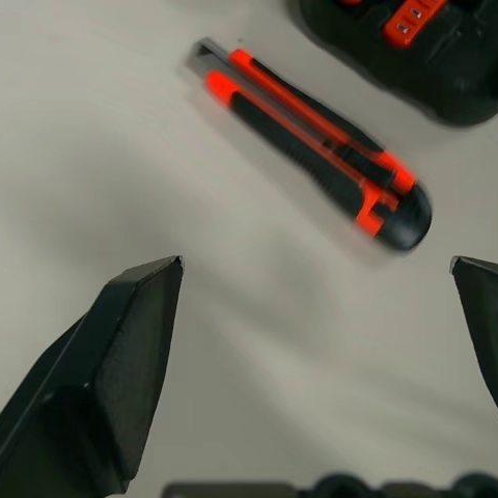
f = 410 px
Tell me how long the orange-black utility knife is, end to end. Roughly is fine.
157 mm
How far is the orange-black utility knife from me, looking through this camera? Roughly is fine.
198 mm
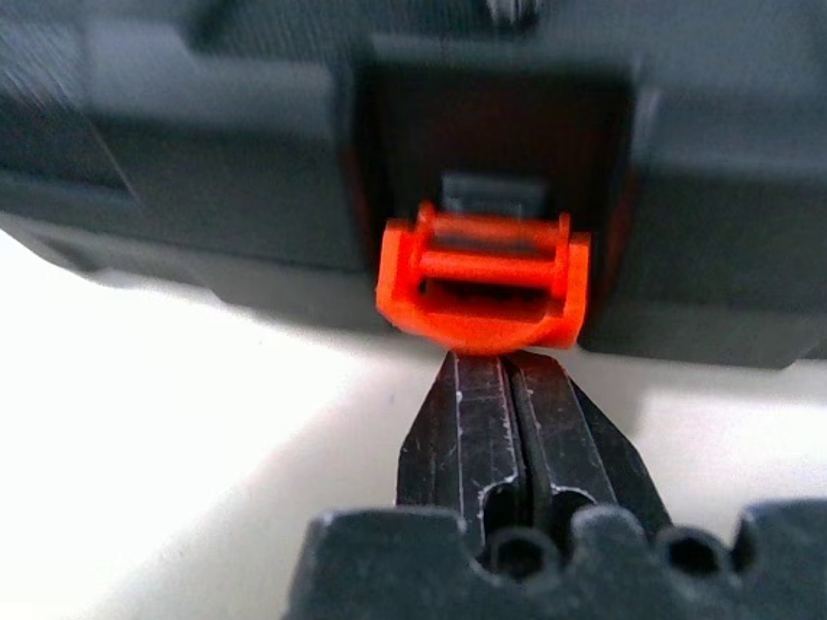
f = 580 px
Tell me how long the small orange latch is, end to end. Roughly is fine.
28 mm
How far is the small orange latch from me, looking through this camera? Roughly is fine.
82 mm
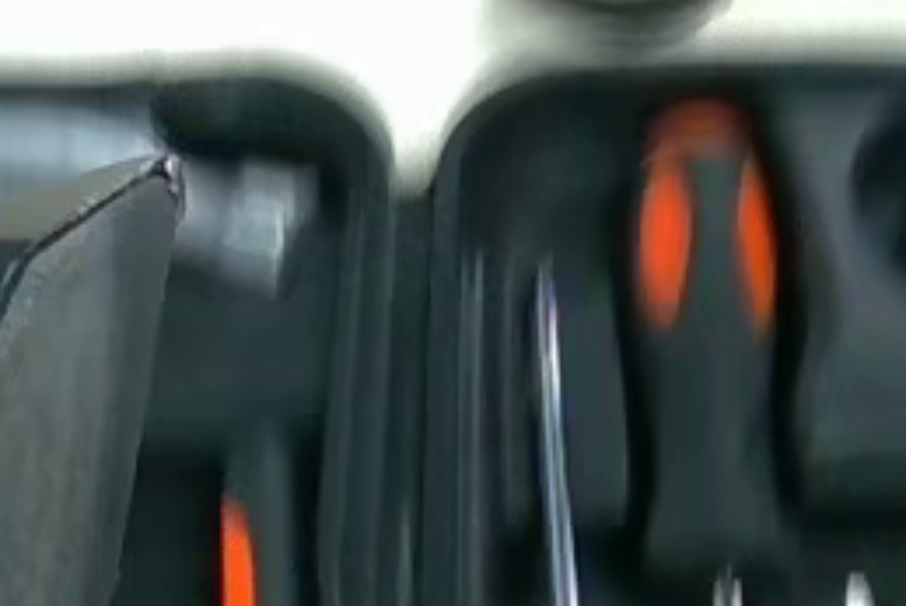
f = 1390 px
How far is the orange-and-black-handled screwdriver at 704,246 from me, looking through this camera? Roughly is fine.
236 mm
